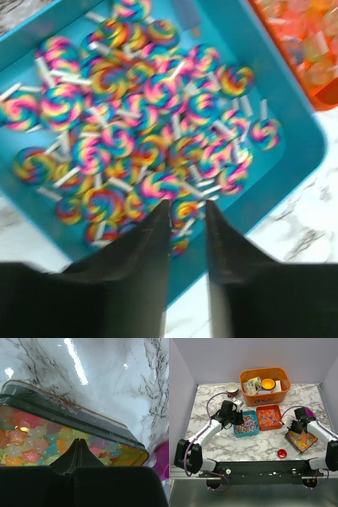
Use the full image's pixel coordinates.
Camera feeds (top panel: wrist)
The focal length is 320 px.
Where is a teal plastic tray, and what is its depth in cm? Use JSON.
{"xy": [205, 16], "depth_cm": 24.5}
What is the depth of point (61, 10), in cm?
18.5
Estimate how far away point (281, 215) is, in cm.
29.0
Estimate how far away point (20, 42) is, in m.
0.183
